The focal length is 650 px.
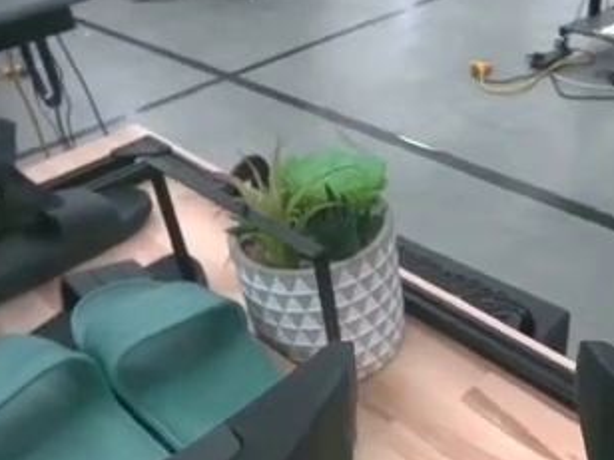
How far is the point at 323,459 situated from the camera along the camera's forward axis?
8.0 cm

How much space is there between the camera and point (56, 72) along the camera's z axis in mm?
1567

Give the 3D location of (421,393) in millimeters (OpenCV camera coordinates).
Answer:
(94, 134, 518)

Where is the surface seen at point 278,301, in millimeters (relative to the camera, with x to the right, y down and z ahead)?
(-20, 54, 494)

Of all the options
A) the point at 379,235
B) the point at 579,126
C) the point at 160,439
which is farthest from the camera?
the point at 579,126

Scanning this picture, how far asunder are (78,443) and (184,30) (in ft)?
14.413

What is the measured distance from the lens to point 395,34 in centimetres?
391.2

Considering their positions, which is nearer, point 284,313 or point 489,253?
point 284,313

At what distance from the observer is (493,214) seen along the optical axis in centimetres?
221.5

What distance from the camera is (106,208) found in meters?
0.766

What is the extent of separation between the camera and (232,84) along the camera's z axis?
3.623 metres

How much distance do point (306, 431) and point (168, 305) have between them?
0.438m

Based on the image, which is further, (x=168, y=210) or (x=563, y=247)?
(x=563, y=247)

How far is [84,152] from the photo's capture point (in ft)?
3.186

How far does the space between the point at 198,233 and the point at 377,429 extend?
0.358 meters

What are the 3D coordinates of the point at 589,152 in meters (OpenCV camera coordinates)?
(1.128, -0.313, 2.464)

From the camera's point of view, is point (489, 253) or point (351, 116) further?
point (351, 116)

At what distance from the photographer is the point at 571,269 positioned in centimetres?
189.4

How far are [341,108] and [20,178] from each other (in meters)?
2.574

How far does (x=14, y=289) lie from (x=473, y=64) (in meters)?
3.002

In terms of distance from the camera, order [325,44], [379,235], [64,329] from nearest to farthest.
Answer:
1. [379,235]
2. [64,329]
3. [325,44]

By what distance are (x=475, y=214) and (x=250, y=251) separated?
72.39 inches

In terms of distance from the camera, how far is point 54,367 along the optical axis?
1.482 ft
